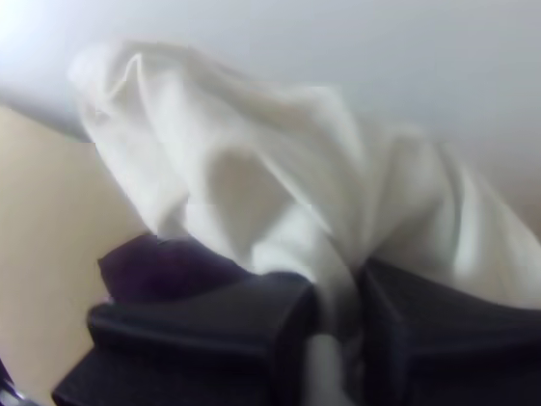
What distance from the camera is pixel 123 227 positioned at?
370 mm

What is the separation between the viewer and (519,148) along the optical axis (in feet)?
1.136

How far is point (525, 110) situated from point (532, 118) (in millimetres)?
18

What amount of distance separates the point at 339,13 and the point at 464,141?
23.0cm

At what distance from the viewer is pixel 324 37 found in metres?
0.348

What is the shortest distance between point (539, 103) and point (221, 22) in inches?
16.60

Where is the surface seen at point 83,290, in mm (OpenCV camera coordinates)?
(-206, 95, 308)

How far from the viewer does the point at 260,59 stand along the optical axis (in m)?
0.394

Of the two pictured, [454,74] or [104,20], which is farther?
[104,20]

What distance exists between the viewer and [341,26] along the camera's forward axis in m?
0.333

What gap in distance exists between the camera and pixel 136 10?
398mm

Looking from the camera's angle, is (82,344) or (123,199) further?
(123,199)

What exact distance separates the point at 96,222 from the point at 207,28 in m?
0.280

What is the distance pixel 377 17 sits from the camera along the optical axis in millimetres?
312

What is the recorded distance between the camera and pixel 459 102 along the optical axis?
34.1cm

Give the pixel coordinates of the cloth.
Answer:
(256, 170)

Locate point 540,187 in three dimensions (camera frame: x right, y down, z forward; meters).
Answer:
(0.394, -0.016, 0.371)
